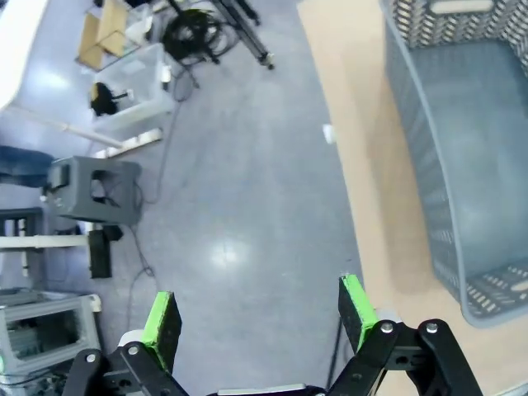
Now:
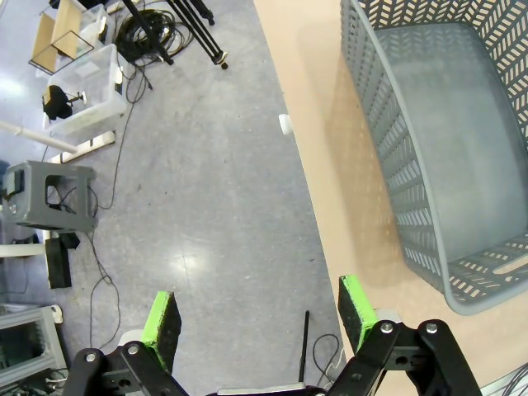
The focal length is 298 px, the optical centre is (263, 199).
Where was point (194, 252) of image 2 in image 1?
[235, 247]
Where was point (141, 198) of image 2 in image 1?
[186, 194]
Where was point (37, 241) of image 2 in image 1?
[79, 232]
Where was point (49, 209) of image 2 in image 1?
[94, 203]
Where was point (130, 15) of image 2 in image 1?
[176, 14]
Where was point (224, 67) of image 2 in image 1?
[270, 68]
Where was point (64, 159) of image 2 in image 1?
[110, 154]
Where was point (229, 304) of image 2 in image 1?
[267, 300]
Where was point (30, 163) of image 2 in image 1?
[76, 159]
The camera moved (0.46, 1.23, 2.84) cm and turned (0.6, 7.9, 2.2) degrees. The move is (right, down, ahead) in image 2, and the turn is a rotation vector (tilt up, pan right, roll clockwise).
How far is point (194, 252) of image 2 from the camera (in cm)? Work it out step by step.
In image 1: (235, 247)
Lens distortion: small
Without the rotation = (235, 247) rotated by (-0.6, -7.9, -2.2) degrees = (195, 253)
Shift in x = 195 - 194 = 1 px, too small to triangulate
Depth by eye ~ 124.3 cm
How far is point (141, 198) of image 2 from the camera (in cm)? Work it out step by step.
In image 1: (186, 194)
Lens distortion: too large to triangulate
Depth by eye ~ 131.3 cm
